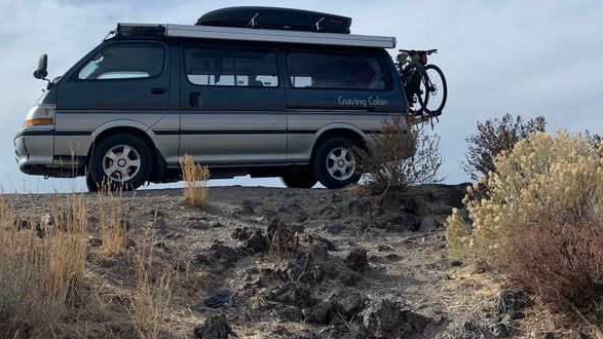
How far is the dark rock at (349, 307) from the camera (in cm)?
628.5
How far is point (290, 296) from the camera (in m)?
6.47
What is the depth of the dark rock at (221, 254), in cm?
739.1
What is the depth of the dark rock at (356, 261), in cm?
748.8
